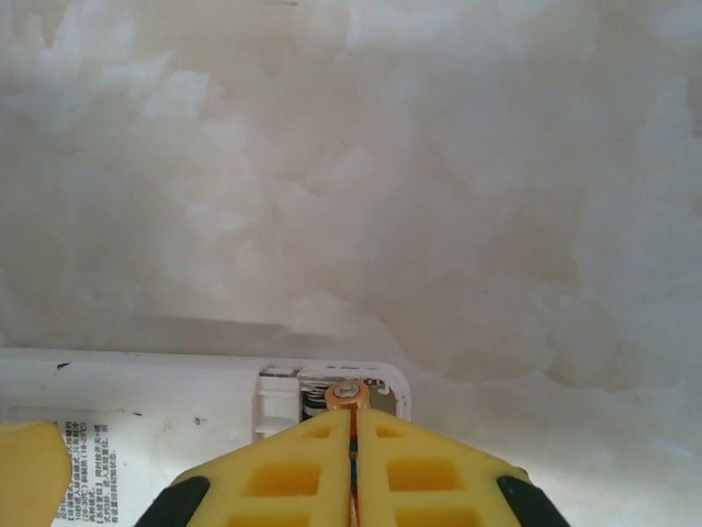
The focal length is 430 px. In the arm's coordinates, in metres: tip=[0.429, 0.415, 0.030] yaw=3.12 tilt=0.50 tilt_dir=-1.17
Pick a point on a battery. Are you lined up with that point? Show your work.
Battery: pixel (348, 392)
Going straight down, the gripper lands at: (365, 411)
Offset right in the image ≈ -0.003 m
Offset up in the image ≈ 0.006 m
Image right, in the arm's axes = (cos(yaw), sin(yaw)) = (cos(3.12), sin(3.12)) = (-1.000, 0.022)
Image up, in the arm's axes = (-sin(yaw), cos(yaw)) = (-0.022, -1.000)
Move = offset right × image right + offset up × image up = -0.003 × (-1.000, 0.022) + 0.006 × (-0.022, -1.000) = (0.003, -0.006) m
Goal = tip + move = (0.429, 0.415) + (0.003, -0.006) = (0.432, 0.409) m
Distance to move = √(0.003² + (-0.006)²) = 0.007 m
Lined up (within 0.02 m)? 0.007 < 0.02, so yes
